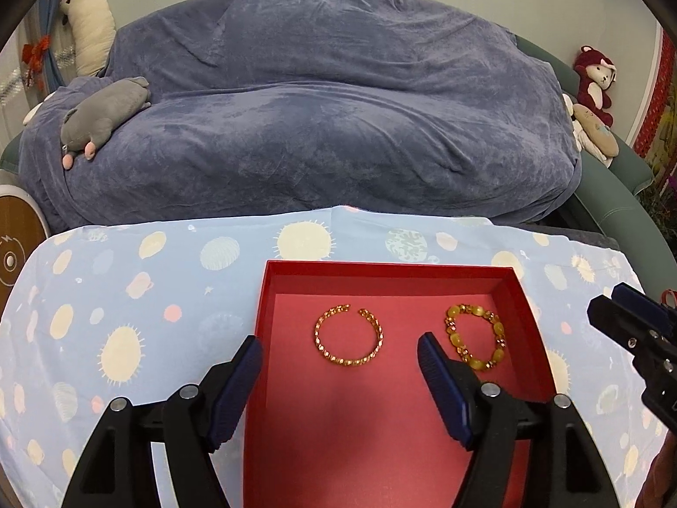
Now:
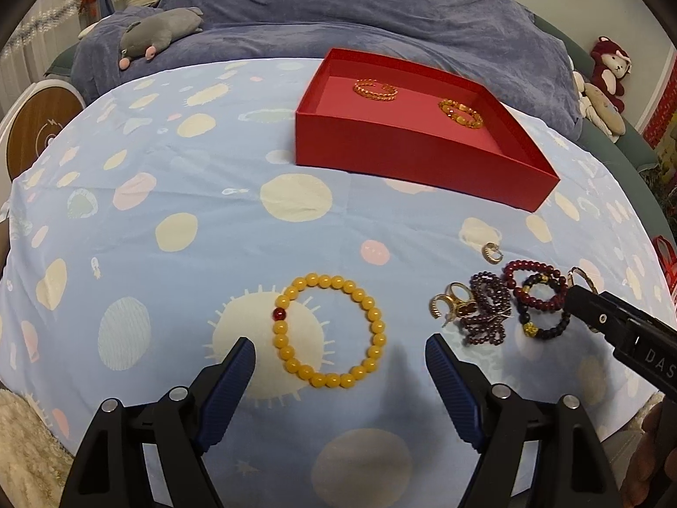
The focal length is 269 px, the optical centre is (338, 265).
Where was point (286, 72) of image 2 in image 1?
[213, 282]
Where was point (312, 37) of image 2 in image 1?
[266, 116]
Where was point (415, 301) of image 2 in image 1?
out of view
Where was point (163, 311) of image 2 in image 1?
out of view
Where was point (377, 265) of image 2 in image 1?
out of view
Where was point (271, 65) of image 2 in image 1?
[193, 254]
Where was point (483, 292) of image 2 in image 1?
out of view
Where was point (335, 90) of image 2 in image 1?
[286, 353]
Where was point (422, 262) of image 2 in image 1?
out of view
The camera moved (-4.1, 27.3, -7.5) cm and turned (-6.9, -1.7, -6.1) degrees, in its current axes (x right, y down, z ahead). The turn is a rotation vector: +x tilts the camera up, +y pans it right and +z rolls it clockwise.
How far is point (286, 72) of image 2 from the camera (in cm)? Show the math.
Match in image 1: (213, 282)
Lens distortion: too large to triangulate
Depth by eye: about 33.3 cm
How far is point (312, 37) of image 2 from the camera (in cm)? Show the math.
Match in image 1: (266, 116)
Lens distortion: too large to triangulate
Depth by eye: about 65.7 cm
